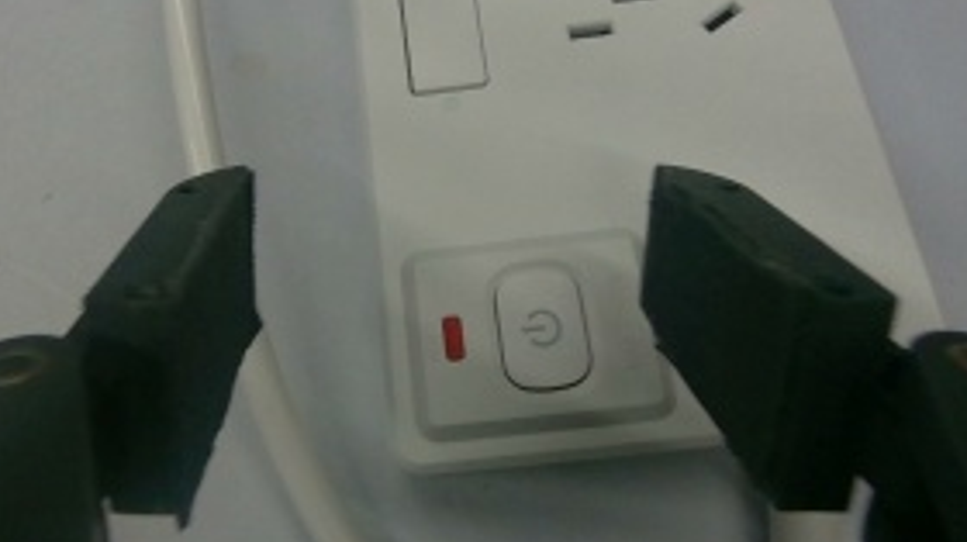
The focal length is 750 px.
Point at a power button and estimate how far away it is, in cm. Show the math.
Position in the image: (537, 295)
Edges: (533, 264), (551, 387)
Size in the image = √((551 - 533)² + (387 - 264)²) = 124 px
True size ≈ 1.9 cm
Depth = focal length × true size / size in the image = 750 × 1.9 / 124 = 11.5 cm
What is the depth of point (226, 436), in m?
0.14
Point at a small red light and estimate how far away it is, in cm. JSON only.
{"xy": [454, 346], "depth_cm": 11.5}
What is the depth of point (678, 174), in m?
0.09
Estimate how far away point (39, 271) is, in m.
0.16
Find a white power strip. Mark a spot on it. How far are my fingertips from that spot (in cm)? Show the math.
Where the fingertips would meet: at (445, 219), depth ≈ 11.2 cm
White power strip: at (599, 36), depth ≈ 13.4 cm
Forward = object depth - fingertip depth = 13.4 - 11.2 = 2.2 cm
Right of the fingertips ≈ 2.9 cm
Down from the fingertips ≈ -3.1 cm
Straight-line distance = √(forward² + right² + down²) = √(2.2² + 2.9² + (-3.1)²) = 4.8 cm
